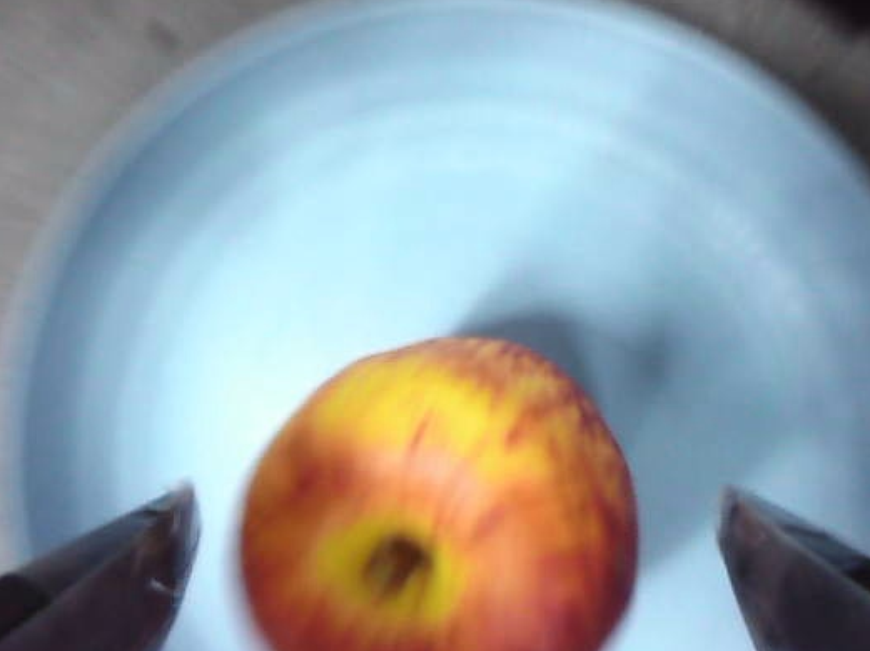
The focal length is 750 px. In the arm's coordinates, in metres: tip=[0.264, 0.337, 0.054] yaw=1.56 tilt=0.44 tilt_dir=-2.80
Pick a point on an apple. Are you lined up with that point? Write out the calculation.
Apple: pixel (438, 534)
Spot straight below the gripper: (463, 506)
Offset right in the picture ~ 0.001 m
Offset up in the picture ~ 0.000 m
Picture right, in the arm's axes = (cos(yaw), sin(yaw)) = (cos(1.56), sin(1.56)) = (0.011, 1.000)
Picture up, in the arm's axes = (-sin(yaw), cos(yaw)) = (-1.000, 0.011)
Move = offset right * picture right + offset up * picture up = 0.001 * (0.011, 1.000) + 0.000 * (-1.000, 0.011) = (0.000, 0.001) m
New position = tip + move = (0.264, 0.337) + (0.000, 0.001) = (0.264, 0.338) m
Length of the move = sqrt(0.000**2 + 0.001**2) = 0.001 m
Lined up (within 0.02 m)? 0.001 < 0.02, so yes
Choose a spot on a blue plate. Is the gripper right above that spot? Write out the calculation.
Blue plate: pixel (538, 164)
Spot straight below the gripper: (463, 506)
Offset right in the picture ~ 0.011 m
Offset up in the picture ~ 0.070 m
Picture right, in the arm's axes = (cos(yaw), sin(yaw)) = (cos(1.56), sin(1.56)) = (0.011, 1.000)
Picture up, in the arm's axes = (-sin(yaw), cos(yaw)) = (-1.000, 0.011)
Move = offset right * picture right + offset up * picture up = 0.011 * (0.011, 1.000) + 0.070 * (-1.000, 0.011) = (-0.070, 0.012) m
New position = tip + move = (0.264, 0.337) + (-0.070, 0.012) = (0.194, 0.349) m
Length of the move = sqrt((-0.070)**2 + 0.012**2) = 0.071 m
Lined up (within 0.02 m)? 0.071 >= 0.02, so no
